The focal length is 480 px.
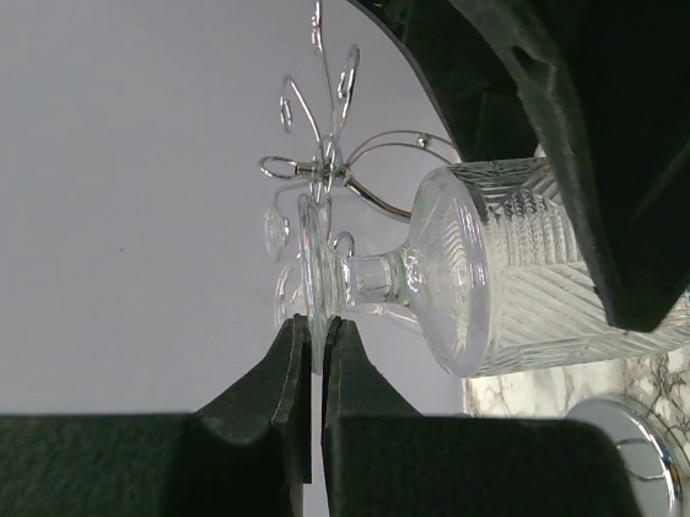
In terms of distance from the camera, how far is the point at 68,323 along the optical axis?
0.582 metres

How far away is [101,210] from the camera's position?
1.995ft

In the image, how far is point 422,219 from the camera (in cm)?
15.0

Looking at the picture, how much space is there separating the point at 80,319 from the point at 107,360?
0.196 ft

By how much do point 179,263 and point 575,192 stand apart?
0.599 meters

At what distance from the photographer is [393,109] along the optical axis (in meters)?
0.764

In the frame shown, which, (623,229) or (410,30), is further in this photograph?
(410,30)

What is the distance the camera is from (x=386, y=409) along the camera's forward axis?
0.264 feet

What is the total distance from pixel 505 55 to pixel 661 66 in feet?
0.094

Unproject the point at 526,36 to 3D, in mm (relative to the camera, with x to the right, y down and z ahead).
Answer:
(29, -35, 76)

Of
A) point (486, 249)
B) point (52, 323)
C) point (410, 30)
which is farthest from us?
point (52, 323)

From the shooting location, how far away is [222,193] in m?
0.662

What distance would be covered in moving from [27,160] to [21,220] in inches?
2.95

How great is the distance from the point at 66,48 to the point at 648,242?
0.713m

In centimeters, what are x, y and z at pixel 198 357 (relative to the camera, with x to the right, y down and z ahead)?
(-19.3, 13.1, 62.9)

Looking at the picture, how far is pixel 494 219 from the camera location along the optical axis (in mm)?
127

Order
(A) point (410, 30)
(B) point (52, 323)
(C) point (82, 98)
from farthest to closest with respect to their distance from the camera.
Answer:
(C) point (82, 98) → (B) point (52, 323) → (A) point (410, 30)

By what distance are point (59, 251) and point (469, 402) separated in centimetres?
60.5

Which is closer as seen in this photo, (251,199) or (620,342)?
(620,342)

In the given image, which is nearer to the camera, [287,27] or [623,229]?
[623,229]

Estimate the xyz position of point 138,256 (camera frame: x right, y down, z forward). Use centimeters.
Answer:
(-26.6, -0.3, 61.7)

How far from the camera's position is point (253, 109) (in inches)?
27.11

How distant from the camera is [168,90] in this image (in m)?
0.652
